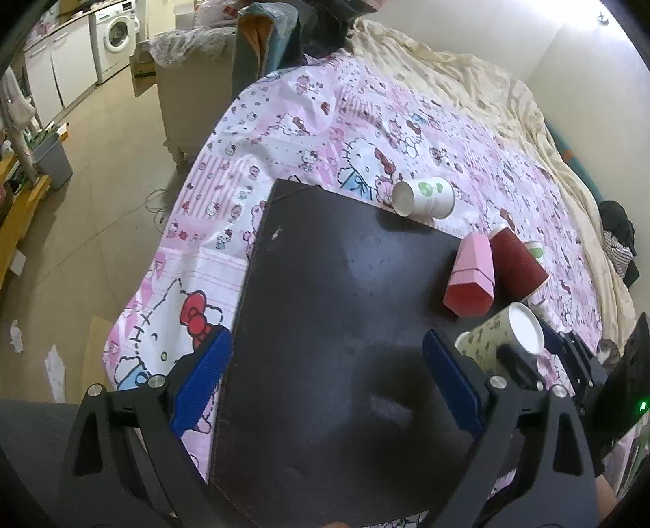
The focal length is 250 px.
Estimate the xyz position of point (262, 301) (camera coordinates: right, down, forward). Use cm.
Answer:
(-6.3, 4.0, 23.7)

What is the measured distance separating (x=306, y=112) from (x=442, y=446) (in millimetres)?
539

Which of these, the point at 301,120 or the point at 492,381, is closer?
the point at 492,381

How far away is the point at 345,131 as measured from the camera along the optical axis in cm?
41.7

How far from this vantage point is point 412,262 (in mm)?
321

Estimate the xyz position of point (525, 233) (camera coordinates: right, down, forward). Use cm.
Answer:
(47.4, -6.4, 45.6)

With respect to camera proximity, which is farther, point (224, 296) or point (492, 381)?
point (224, 296)

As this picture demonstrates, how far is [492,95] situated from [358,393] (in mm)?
1581

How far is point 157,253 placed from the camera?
25.1 cm

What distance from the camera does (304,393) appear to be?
0.678ft

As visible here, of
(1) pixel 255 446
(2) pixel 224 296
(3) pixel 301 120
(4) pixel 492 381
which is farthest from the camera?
(3) pixel 301 120

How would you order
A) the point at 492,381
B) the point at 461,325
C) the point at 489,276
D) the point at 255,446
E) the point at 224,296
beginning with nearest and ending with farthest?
the point at 492,381
the point at 255,446
the point at 224,296
the point at 489,276
the point at 461,325

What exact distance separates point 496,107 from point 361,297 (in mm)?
1405

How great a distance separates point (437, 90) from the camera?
784mm

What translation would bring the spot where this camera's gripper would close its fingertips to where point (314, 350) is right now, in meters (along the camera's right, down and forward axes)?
(-0.011, 0.052, 0.100)

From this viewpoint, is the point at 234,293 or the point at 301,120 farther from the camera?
the point at 301,120

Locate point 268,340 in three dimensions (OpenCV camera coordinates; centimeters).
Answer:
(-5.4, 7.5, 22.1)

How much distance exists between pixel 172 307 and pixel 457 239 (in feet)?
1.367

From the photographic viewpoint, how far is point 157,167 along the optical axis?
2.866 ft

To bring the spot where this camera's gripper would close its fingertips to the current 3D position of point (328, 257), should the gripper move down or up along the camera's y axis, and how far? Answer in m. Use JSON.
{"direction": "up", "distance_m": 0.038}

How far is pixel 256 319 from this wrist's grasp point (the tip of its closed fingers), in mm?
119

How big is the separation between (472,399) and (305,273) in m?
0.218

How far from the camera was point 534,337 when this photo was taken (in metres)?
0.150

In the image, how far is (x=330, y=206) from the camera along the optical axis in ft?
1.051

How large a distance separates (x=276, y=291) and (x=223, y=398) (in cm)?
11.8

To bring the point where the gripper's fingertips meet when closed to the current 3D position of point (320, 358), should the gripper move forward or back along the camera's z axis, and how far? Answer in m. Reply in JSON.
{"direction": "forward", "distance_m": 0.098}

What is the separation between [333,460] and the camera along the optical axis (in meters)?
0.180
